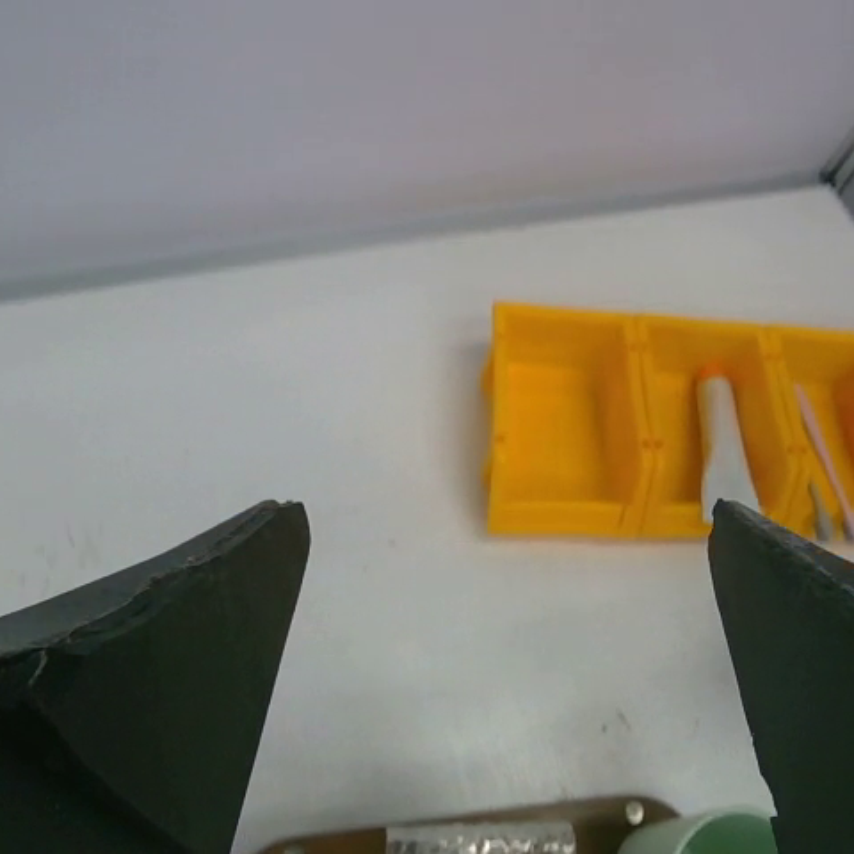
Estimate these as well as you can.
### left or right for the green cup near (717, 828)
Right.

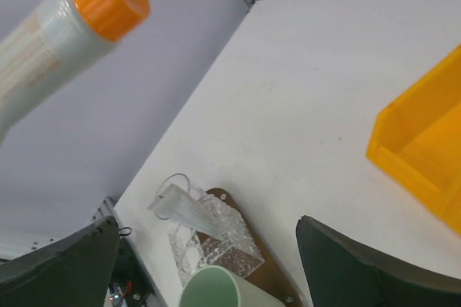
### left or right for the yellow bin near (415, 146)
Right.

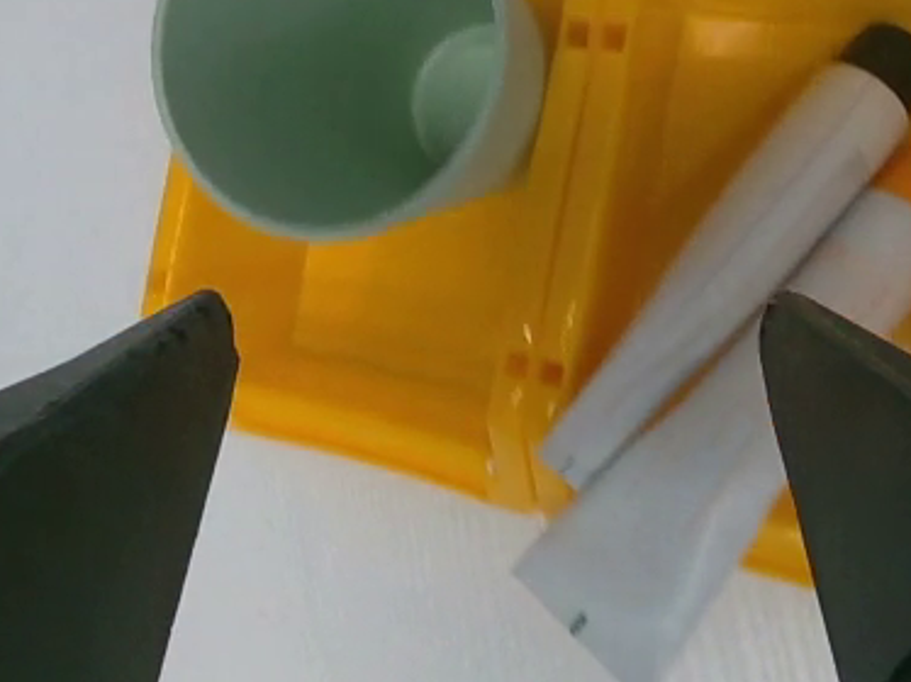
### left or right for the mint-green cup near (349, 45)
Left.

